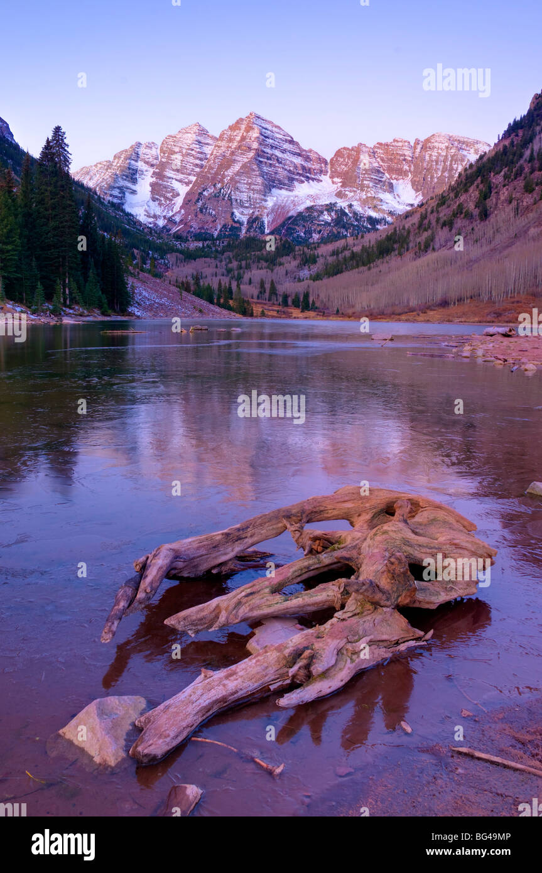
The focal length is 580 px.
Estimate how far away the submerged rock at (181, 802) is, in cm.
398.0
